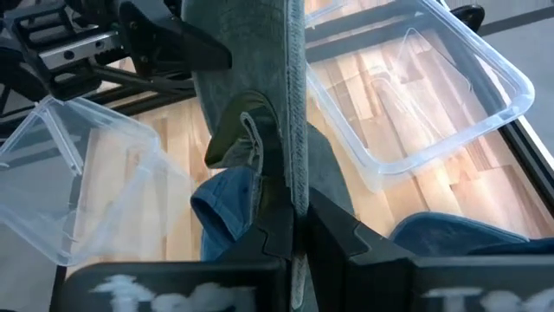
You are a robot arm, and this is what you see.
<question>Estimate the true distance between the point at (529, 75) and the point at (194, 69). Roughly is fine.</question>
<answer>approximately 1646 millimetres</answer>
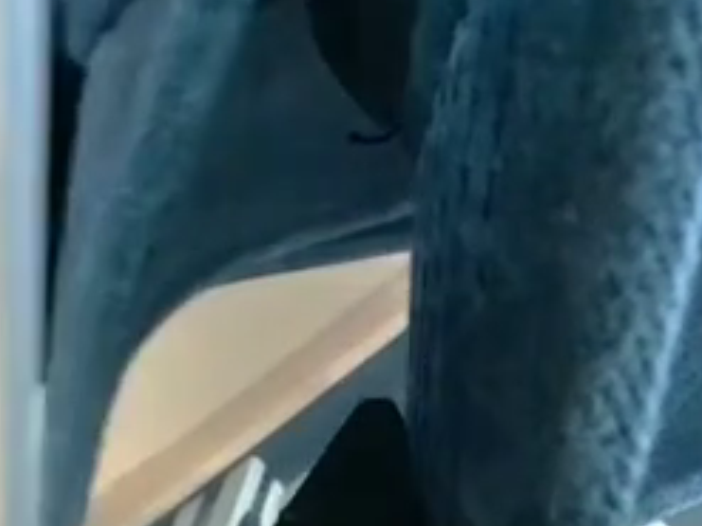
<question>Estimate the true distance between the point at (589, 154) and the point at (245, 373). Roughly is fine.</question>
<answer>approximately 186 millimetres</answer>
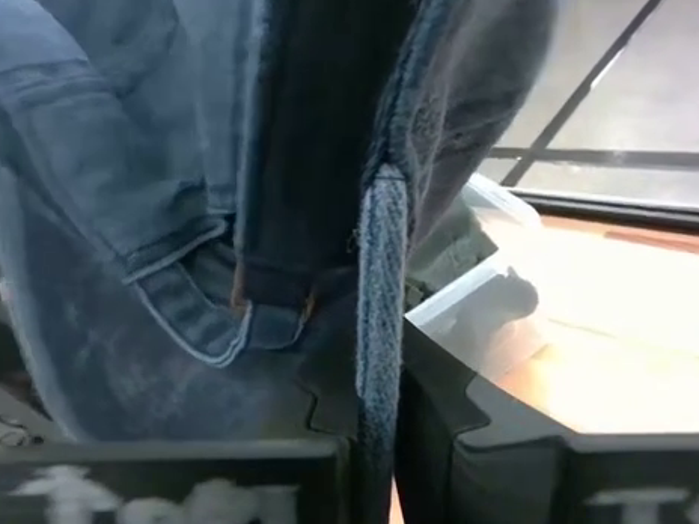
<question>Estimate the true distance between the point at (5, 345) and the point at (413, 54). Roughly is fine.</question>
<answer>approximately 189 millimetres</answer>
